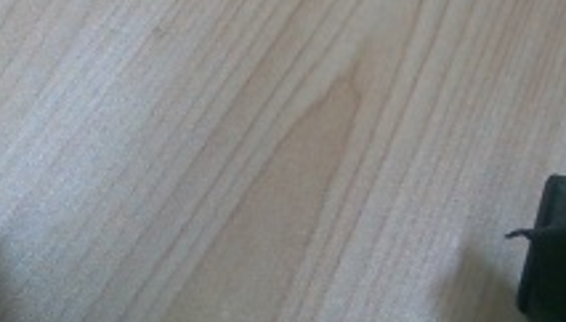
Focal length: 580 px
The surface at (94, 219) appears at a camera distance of 9.6 centimeters.
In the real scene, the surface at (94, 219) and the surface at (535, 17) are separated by 9.9 centimeters, point to point.
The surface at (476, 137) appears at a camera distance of 11.5 centimeters.
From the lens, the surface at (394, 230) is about 10.4 centimeters away.
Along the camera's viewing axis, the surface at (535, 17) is 13.1 centimeters out.
